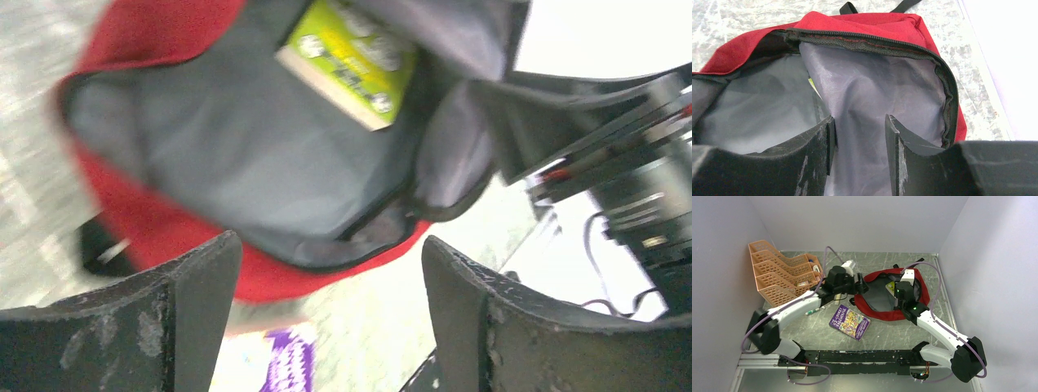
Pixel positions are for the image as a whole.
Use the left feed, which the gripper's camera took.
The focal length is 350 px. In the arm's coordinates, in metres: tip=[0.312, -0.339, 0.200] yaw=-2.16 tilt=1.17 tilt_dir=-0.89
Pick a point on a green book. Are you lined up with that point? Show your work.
Green book: pixel (349, 61)
Spot straight below the gripper: (209, 250)
Offset right in the image ~ 0.118 m
Offset up in the image ~ 0.204 m
Image right, in the arm's axes = (cos(yaw), sin(yaw)) = (cos(-2.16), sin(-2.16)) = (-0.556, -0.831)
Image up, in the arm's axes = (-sin(yaw), cos(yaw)) = (0.831, -0.556)
Move = offset right * image right + offset up * image up = 0.118 * (-0.556, -0.831) + 0.204 * (0.831, -0.556) = (0.104, -0.211) m
Goal = tip + move = (0.312, -0.339) + (0.104, -0.211) = (0.416, -0.550) m
Length of the move = sqrt(0.104**2 + (-0.211)**2) = 0.235 m
Lined up (within 0.02 m)? 0.235 >= 0.02, so no
